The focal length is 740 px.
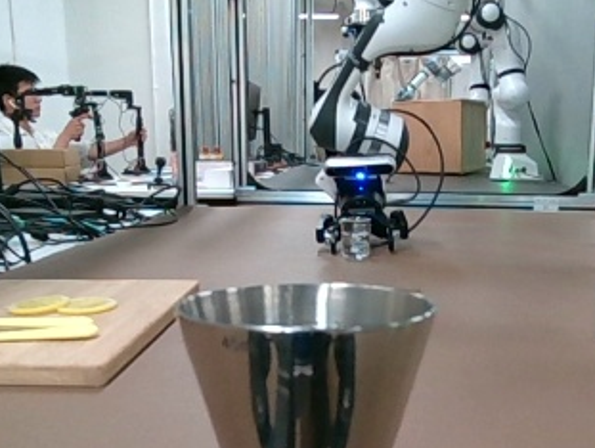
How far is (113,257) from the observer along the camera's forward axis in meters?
1.157

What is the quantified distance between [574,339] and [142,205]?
134.1cm

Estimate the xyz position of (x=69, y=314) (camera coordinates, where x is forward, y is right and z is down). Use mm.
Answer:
(719, -216, 88)

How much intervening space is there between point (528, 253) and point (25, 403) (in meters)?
0.868

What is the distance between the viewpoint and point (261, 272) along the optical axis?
1036mm

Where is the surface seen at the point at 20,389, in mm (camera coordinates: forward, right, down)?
(560, -207, 125)

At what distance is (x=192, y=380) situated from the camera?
575 mm

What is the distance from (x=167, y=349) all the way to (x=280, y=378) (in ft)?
1.878

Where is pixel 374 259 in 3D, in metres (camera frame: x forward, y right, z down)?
(1.145, 0.120, 0.056)

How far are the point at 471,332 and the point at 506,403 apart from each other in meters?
0.196

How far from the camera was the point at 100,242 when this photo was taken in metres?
1.324

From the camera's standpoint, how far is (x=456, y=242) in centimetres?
131.4

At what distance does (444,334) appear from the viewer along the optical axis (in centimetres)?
70.2

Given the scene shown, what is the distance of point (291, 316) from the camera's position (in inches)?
5.49

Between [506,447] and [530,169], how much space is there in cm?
272.0

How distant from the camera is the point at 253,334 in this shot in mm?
106

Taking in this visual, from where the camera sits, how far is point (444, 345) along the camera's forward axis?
664mm
